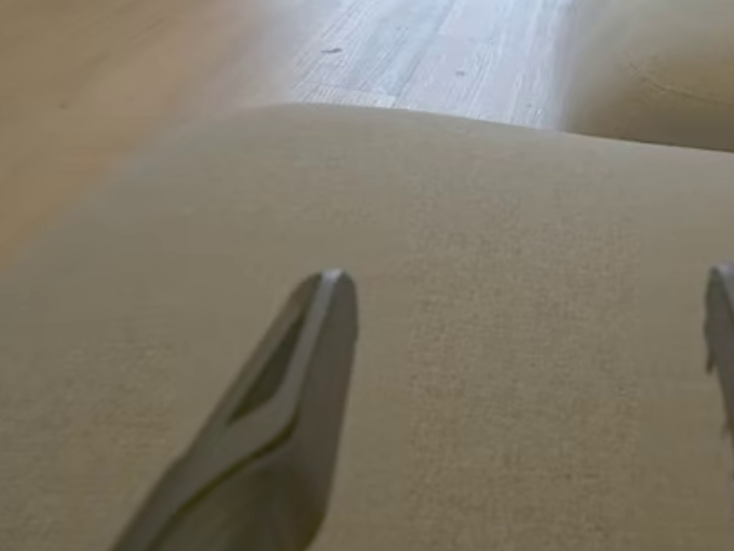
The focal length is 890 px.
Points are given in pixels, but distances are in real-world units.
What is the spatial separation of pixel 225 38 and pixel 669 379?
1.315 metres

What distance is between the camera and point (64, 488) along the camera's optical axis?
28.1 cm

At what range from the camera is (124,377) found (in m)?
0.317

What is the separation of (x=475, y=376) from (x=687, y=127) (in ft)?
1.392

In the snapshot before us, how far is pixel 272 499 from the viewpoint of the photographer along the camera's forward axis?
8.2 cm

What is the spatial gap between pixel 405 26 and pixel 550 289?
130.4 cm

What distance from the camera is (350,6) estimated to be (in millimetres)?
1628

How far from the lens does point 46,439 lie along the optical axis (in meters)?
0.298

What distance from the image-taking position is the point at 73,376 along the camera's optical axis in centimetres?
32.2

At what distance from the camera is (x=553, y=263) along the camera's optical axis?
1.167 feet

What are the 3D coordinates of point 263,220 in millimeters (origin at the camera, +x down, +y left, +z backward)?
(-25, 44, -396)

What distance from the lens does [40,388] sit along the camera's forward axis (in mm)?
318

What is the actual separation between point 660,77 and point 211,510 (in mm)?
648

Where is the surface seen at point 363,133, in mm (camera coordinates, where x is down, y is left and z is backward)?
(-75, 2, -468)

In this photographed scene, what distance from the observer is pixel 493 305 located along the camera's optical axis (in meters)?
0.335

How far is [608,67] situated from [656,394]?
0.458 m

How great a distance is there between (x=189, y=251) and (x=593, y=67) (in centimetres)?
44.8

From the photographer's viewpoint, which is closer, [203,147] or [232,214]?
[232,214]

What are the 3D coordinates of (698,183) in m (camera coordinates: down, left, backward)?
(-0.043, -0.161, -0.411)
